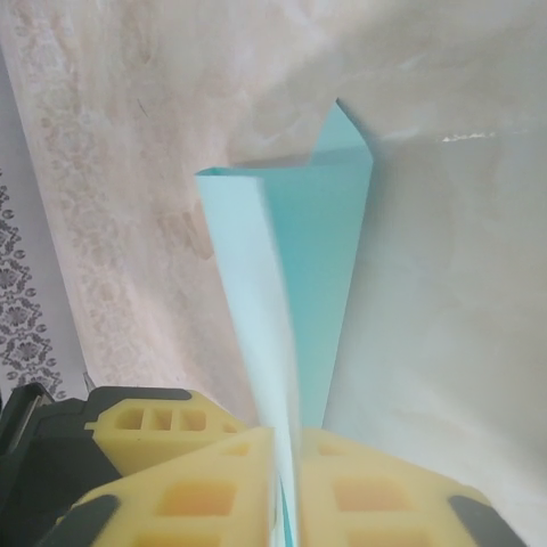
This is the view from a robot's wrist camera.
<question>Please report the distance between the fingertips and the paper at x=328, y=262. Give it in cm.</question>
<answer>The paper at x=328, y=262 is 4.6 centimetres away.</answer>
